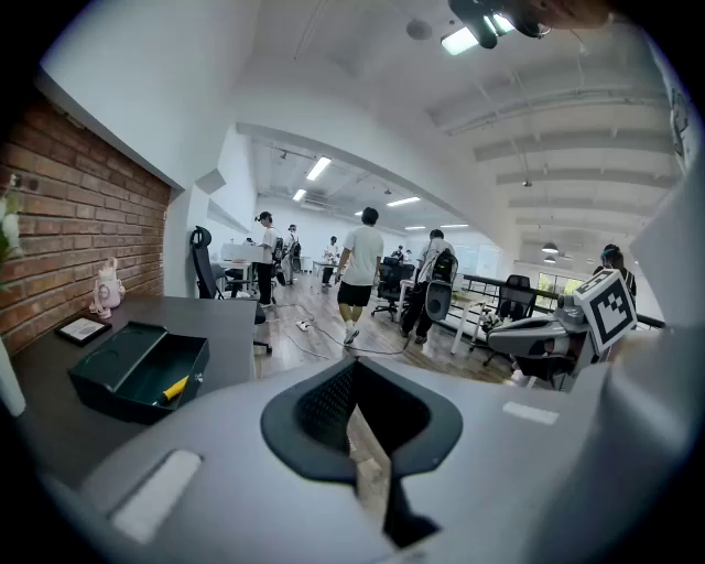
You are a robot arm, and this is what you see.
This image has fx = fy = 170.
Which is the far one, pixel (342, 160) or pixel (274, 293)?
Pixel (274, 293).
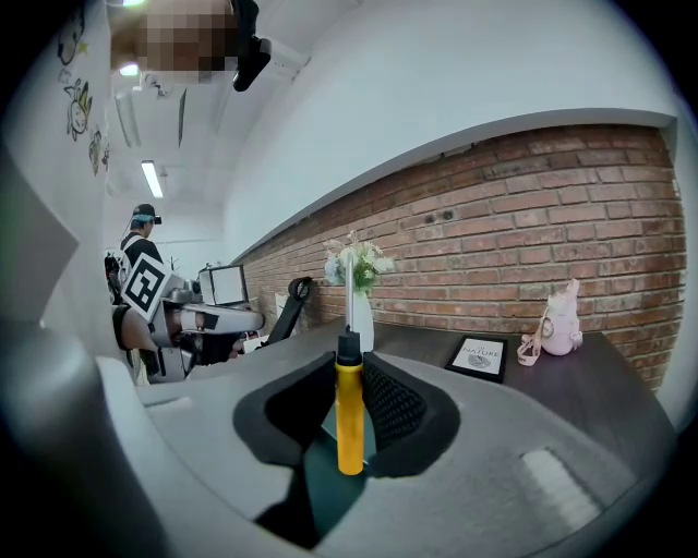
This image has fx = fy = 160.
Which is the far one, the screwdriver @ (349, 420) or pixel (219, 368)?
Pixel (219, 368).
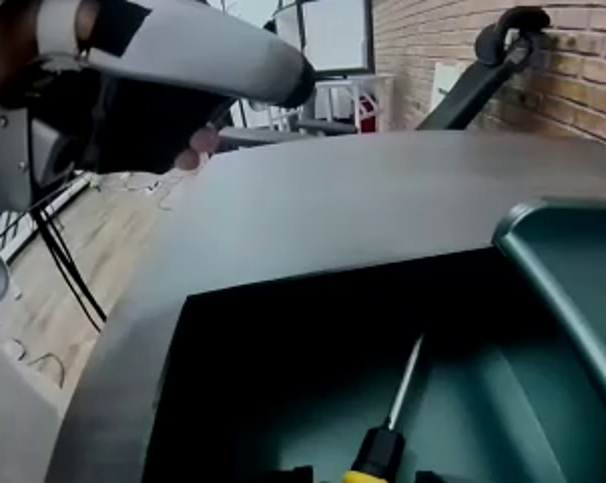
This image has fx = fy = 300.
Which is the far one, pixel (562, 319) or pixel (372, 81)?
Pixel (372, 81).
